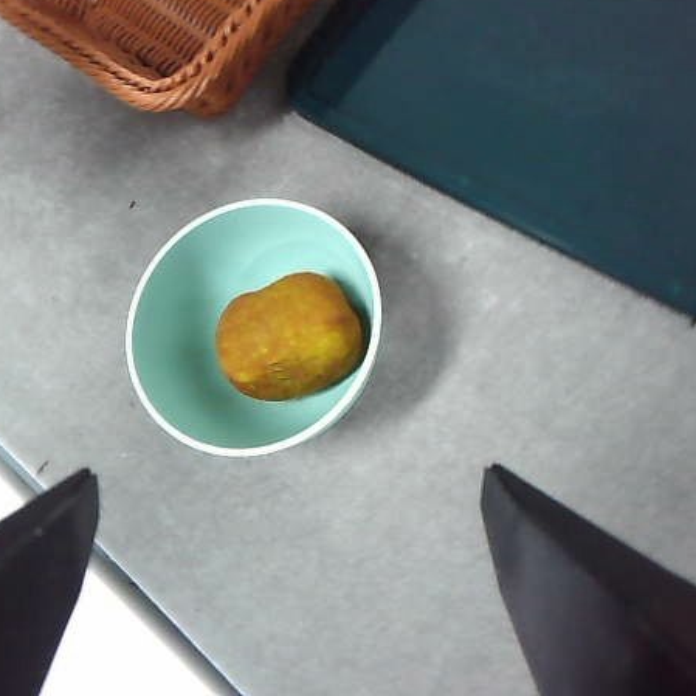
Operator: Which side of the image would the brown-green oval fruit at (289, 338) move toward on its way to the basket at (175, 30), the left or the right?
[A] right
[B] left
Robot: B
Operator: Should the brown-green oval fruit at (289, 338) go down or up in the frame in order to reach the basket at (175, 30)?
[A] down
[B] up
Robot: B
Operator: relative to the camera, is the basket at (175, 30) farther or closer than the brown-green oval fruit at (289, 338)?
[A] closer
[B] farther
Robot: B
